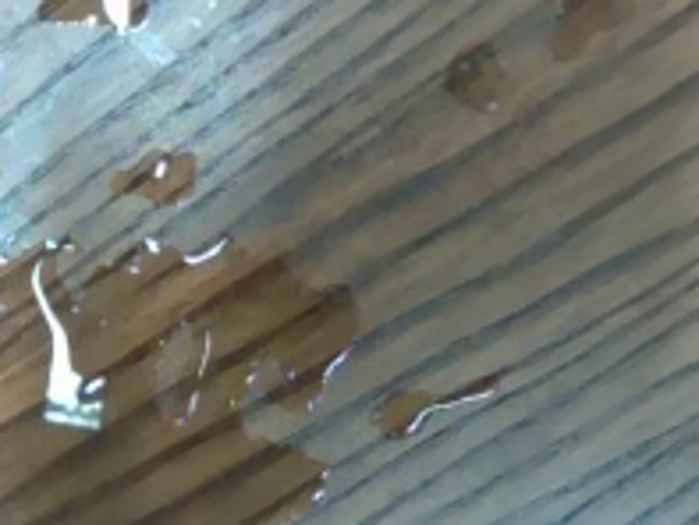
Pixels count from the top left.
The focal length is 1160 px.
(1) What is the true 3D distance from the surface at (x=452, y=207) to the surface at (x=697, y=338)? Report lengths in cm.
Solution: Around 5 cm.
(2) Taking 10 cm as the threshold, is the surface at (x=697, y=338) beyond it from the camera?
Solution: Yes.
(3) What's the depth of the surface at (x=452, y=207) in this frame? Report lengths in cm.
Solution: Around 19 cm.
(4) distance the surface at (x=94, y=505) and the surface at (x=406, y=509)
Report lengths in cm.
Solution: Around 5 cm.
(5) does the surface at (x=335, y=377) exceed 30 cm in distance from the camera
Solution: No.
